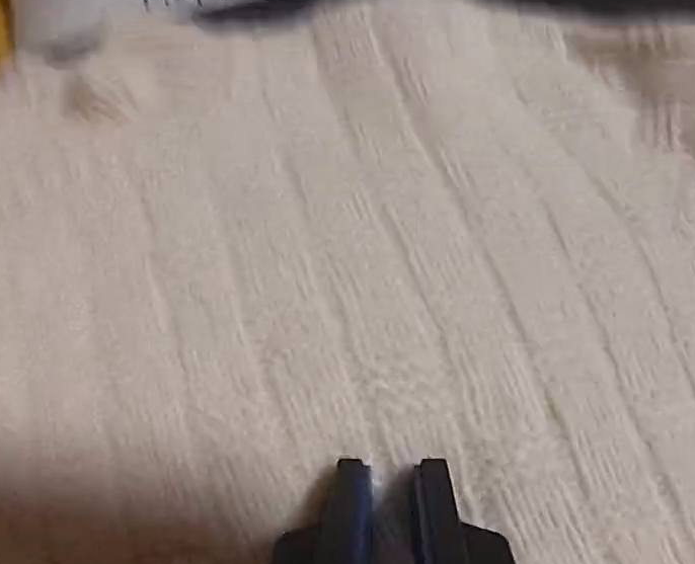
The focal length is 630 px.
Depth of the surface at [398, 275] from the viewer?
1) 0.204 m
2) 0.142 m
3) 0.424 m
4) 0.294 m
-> 2
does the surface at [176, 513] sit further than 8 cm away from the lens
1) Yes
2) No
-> 1
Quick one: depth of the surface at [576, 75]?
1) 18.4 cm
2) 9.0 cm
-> 1
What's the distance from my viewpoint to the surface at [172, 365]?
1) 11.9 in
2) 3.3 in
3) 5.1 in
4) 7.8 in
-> 3
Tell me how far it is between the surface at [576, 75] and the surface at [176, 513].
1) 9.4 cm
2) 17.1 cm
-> 2
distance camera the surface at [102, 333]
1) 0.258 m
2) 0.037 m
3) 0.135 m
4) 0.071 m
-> 3
